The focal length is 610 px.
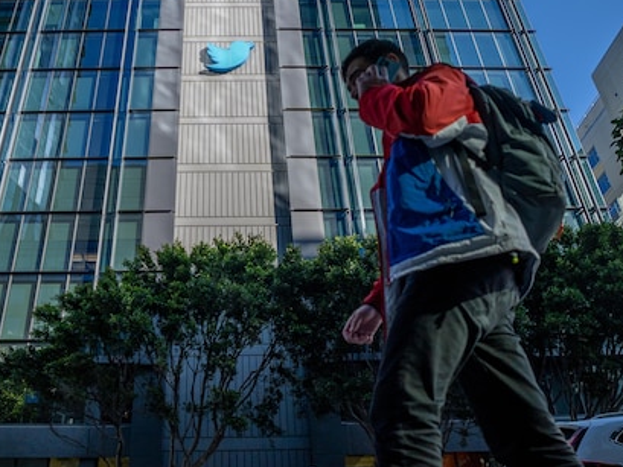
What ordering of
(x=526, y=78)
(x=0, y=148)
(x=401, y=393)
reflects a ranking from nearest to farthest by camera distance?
1. (x=401, y=393)
2. (x=0, y=148)
3. (x=526, y=78)

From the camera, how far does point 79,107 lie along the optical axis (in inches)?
1019

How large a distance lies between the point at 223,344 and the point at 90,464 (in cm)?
622

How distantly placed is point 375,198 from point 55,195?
2308cm

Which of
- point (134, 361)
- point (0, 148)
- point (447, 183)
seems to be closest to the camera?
point (447, 183)

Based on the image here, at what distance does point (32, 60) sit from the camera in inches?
1066

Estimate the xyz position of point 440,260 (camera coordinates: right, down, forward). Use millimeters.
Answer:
(363, 81, 1831)

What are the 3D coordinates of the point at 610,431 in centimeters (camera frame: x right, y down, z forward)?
(235, 160, 523)

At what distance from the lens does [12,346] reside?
62.2ft

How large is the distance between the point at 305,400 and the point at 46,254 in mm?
11077

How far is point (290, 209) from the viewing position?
2346 cm

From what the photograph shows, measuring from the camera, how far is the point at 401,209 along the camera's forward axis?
207 cm

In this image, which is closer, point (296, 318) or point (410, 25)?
point (296, 318)

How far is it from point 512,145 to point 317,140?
23.7 meters

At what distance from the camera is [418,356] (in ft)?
5.55

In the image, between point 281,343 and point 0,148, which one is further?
point 0,148

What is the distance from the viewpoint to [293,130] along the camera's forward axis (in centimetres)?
2562

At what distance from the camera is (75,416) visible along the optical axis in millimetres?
17090

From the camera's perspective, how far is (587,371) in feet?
48.4

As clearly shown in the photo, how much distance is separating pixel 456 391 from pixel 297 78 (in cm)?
1761

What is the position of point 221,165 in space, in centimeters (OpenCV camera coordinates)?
(-370, -275, 2455)

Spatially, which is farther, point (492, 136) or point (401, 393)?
point (492, 136)

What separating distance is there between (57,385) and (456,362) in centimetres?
1490
